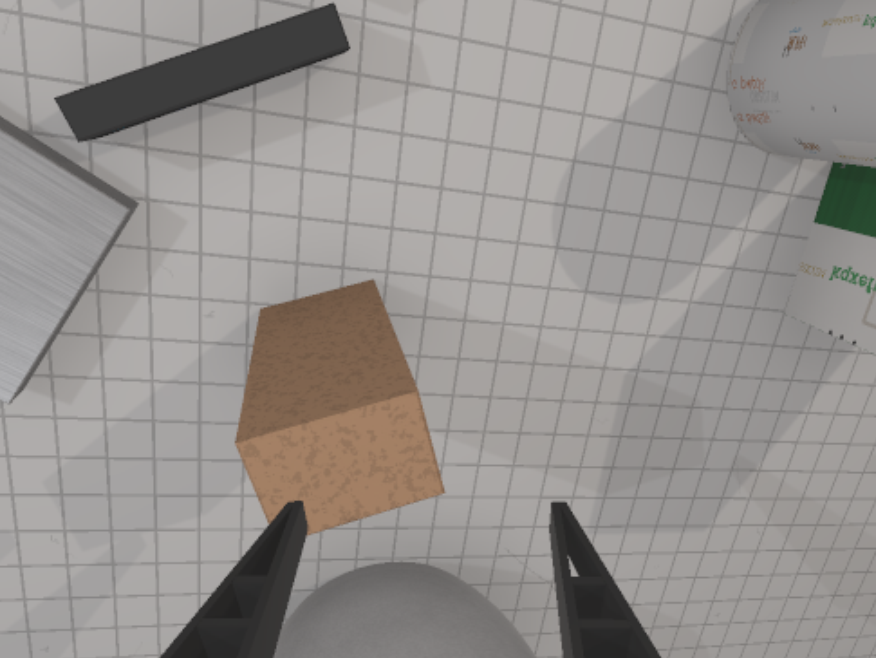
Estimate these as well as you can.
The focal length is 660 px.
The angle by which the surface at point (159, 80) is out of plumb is 90 degrees.
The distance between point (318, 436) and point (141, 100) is 12.1 cm.
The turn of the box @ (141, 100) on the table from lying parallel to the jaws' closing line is 18 degrees.
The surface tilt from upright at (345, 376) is 0 degrees.
